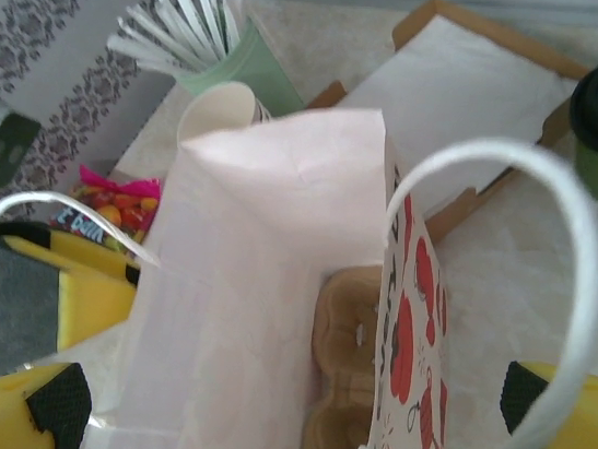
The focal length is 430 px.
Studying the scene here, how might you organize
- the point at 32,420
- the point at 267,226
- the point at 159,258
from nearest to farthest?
1. the point at 32,420
2. the point at 159,258
3. the point at 267,226

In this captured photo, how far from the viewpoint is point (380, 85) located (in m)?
0.499

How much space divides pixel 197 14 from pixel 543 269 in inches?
17.47

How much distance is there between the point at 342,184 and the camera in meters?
0.251

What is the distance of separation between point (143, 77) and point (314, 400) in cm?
63.2

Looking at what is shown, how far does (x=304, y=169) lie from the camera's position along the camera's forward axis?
0.781 feet

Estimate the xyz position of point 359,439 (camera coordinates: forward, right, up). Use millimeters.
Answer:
(362, 51, -182)

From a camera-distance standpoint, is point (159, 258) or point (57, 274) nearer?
point (57, 274)

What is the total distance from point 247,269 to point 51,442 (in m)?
0.203

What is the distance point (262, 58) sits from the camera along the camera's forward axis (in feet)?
1.565

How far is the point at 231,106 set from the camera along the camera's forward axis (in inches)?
17.36

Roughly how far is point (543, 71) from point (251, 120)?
287 mm

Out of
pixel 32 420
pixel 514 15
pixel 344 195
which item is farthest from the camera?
pixel 514 15

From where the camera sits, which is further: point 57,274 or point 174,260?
point 174,260

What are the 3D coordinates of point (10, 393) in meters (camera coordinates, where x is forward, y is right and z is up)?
(0.075, -0.051, -0.030)

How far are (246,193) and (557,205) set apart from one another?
0.297m

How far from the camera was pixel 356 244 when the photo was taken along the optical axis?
0.345 metres

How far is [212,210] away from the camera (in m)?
0.252

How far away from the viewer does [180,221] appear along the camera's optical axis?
22.6cm

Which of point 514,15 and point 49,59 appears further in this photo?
point 49,59

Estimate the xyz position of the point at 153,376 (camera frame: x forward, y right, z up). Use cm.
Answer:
(20.0, -6.8, -7.1)

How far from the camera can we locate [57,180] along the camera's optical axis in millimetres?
706

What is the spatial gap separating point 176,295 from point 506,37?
1.381ft
